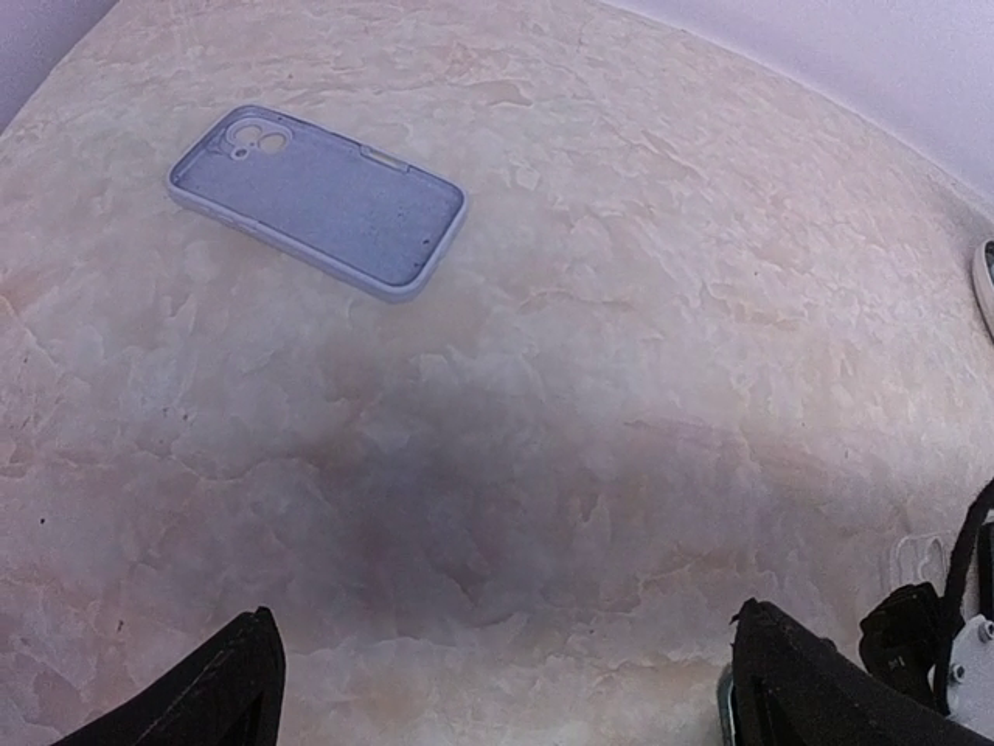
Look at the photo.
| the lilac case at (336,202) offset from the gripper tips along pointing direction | 21cm. |
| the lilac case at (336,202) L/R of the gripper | Left. |
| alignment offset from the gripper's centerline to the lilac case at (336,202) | 8cm to the left; 5cm up. |
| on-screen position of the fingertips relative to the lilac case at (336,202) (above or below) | Below. |
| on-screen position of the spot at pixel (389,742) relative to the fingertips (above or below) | Below. |
